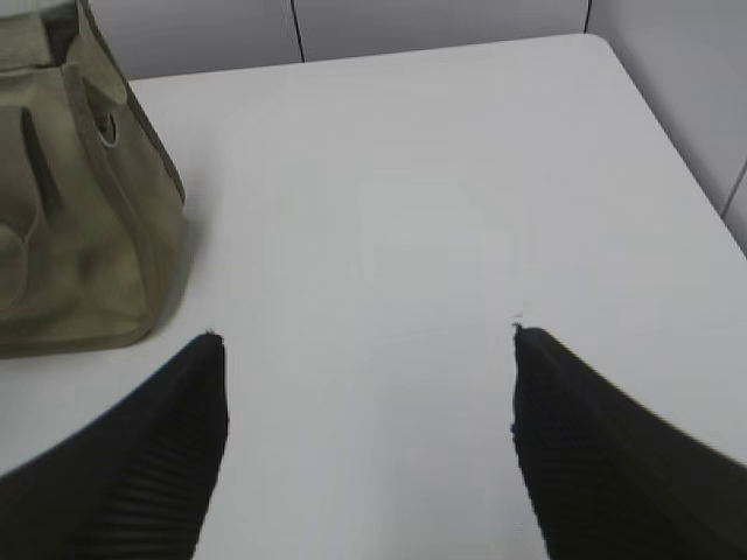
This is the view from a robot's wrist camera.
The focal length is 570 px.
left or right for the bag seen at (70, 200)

left

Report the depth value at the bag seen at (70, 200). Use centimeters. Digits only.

35.9

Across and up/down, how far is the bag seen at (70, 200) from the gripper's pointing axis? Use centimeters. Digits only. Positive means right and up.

[-18.2, -4.2]

